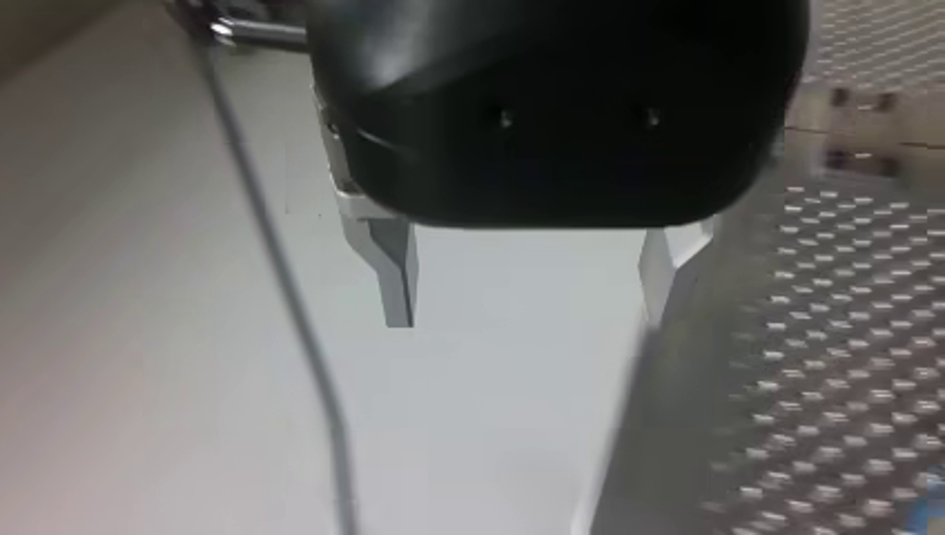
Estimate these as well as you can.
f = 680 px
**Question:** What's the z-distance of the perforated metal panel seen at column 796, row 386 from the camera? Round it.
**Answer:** The depth is 33 cm.

